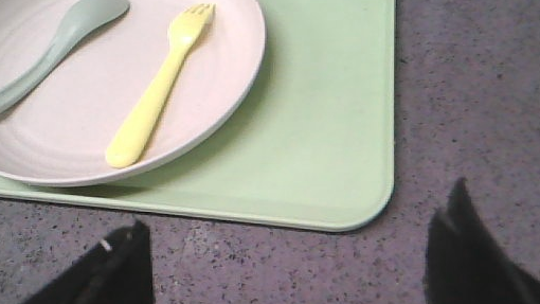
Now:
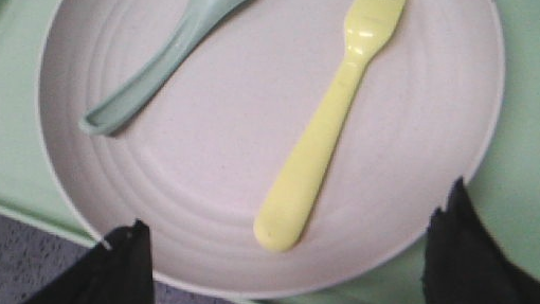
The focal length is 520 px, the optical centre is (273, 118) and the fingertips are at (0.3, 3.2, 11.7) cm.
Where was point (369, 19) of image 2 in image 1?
[184, 27]
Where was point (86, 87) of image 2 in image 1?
out of view
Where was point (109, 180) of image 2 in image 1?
out of view
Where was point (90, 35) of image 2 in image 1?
out of view
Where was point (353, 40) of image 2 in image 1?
[175, 41]
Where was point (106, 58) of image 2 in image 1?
out of view
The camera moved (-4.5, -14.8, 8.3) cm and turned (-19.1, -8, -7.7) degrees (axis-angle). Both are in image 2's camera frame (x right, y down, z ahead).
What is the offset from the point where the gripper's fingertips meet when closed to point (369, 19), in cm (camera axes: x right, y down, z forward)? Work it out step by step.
Same point in image 1: (184, 27)
Lens distortion: small
Corrected for the turn = (184, 27) rotated by (19.1, 8, 7.7) degrees = (278, -176)
Parallax in y = -176 - 19 = -195 px
Pixels from centre = -176 - 118 = -294 px
Depth = (focal length · move down - pixels from centre · move ahead) / parallax = (520 · (-14.8) - (-294) · 8.3) / (-195) = (-7696 - (-2440.2)) / (-195) = -5255.8 / (-195) = 27.0 cm
Right of the camera = (x - centre x) · depth / focal length = (369 - 273) · 27.0 / 520 = 5.0 cm
Down from the camera = (y - centre y) · depth / focal length = (19 - 118) · 27.0 / 520 = -5.1 cm
From the fingertips = (right, down, depth) - fingertips = (5.0, -5.1, 27.0) - (0.3, 3.2, 11.7) = (4.7, -8.3, 15.3) cm
Is that point where the fingertips would close? no
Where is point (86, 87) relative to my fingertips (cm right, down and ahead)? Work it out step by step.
Same point in image 1: out of view, so can't triangulate
Depth by eye ≈ 27.5 cm
Right of the camera = (x - centre x) · depth / focal length = (86 - 273) · 27.5 / 520 = -9.9 cm
Down from the camera = (y - centre y) · depth / focal length = (87 - 118) · 27.5 / 520 = -1.6 cm
From the fingertips = (right, down, depth) - fingertips = (-9.9, -1.6, 27.5) - (0.3, 3.2, 11.7) = (-10.2, -4.8, 15.8) cm
Is that point where the fingertips would close? no
